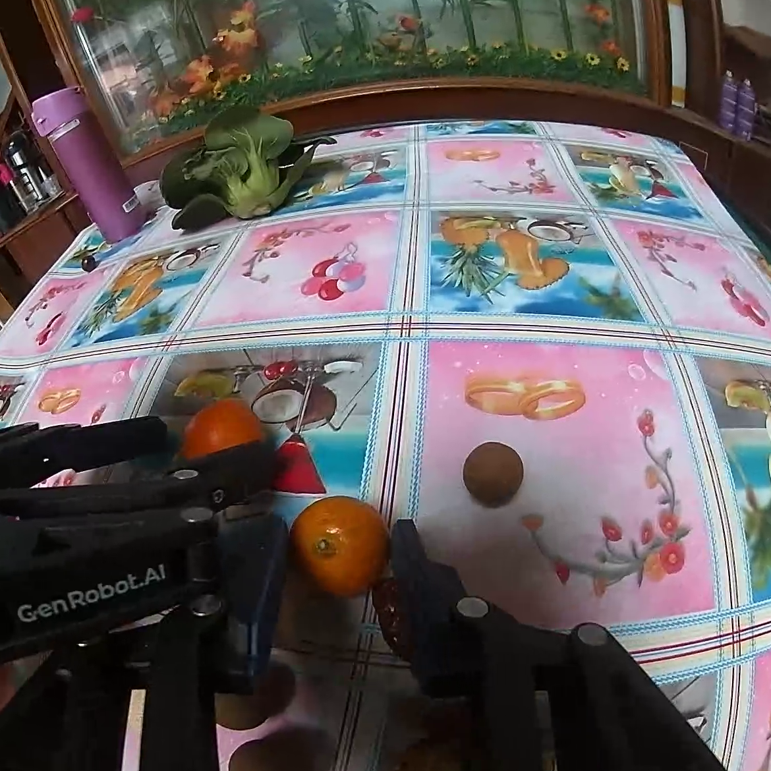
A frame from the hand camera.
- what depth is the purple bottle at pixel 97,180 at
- Its depth is about 339 mm.
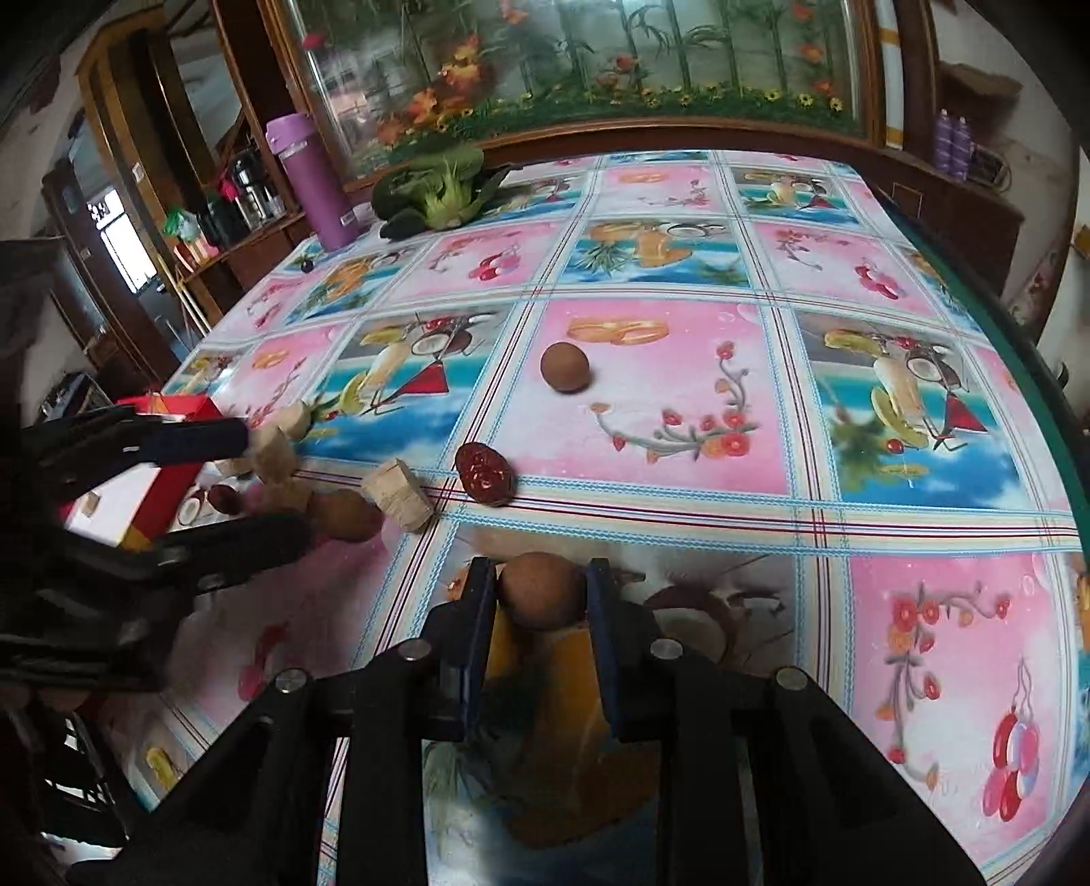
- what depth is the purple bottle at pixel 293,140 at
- Its depth is about 341 mm.
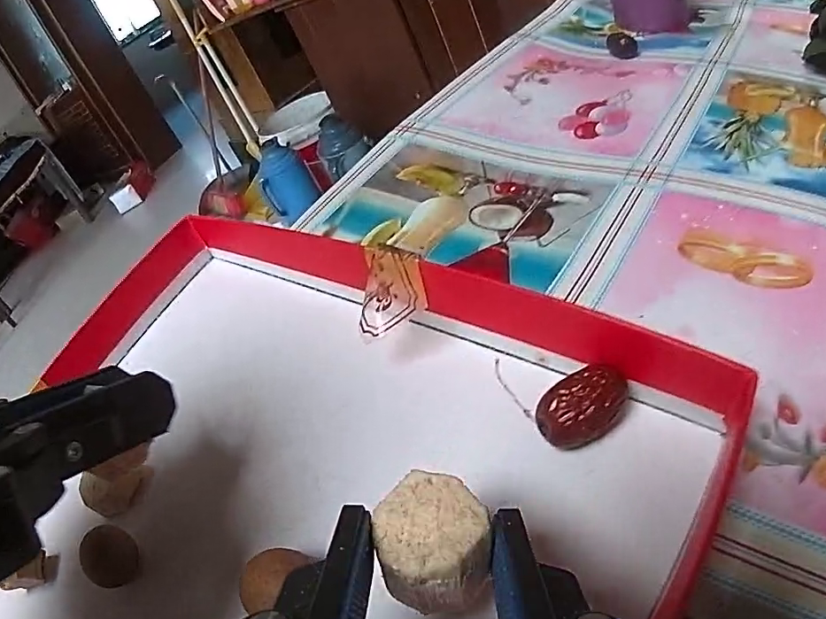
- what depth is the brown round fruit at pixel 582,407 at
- Its depth is about 142 mm.
